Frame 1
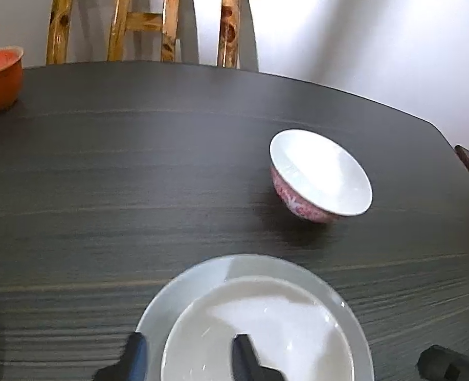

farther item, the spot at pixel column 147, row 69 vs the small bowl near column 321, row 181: spot at pixel column 147, row 69
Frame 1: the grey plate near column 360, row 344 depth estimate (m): 0.171
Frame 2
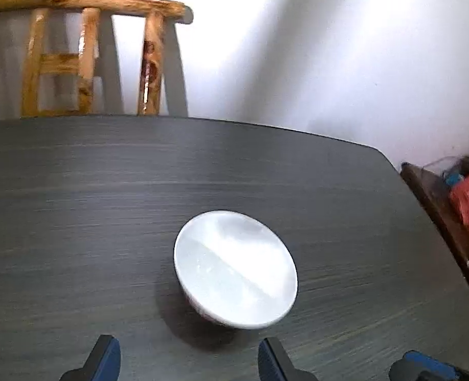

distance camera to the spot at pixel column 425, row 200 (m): 0.925
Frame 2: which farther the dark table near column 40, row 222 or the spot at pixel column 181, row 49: spot at pixel column 181, row 49
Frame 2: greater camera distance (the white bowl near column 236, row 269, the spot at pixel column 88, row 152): spot at pixel column 88, row 152
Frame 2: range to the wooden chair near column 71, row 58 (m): 0.453
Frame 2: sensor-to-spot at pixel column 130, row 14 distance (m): 0.480
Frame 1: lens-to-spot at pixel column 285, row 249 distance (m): 0.282
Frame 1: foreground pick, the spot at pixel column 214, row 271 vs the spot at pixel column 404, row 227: spot at pixel column 214, row 271
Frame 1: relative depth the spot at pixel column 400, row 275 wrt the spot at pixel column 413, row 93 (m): -0.479
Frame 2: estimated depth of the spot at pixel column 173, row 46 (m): 0.565
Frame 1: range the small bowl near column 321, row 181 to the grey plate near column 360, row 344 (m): 0.198
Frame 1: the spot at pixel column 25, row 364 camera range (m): 0.152
